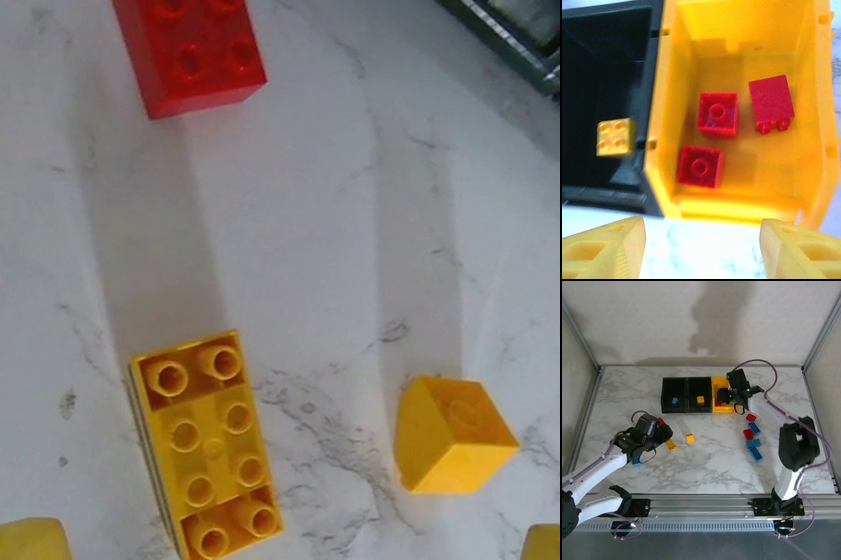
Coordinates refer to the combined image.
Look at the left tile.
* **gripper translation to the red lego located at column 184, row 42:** Left 31 mm, up 65 mm, forward 117 mm
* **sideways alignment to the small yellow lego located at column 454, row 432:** Right 52 mm
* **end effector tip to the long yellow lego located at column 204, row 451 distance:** 84 mm
